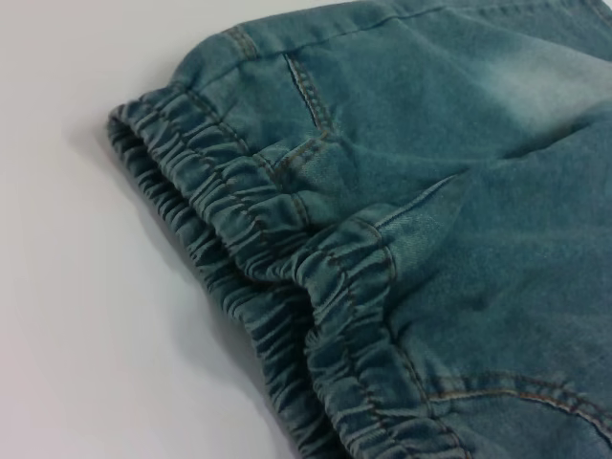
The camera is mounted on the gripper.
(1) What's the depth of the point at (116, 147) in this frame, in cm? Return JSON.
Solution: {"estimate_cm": 26.7}
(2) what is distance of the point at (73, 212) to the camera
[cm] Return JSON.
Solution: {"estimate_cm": 24.3}
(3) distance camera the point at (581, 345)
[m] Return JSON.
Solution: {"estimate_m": 0.276}
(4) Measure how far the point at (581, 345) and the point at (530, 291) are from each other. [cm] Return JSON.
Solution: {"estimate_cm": 3.3}
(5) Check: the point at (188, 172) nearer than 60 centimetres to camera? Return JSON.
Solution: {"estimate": true}
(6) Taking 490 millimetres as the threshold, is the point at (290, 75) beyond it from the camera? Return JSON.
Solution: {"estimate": false}
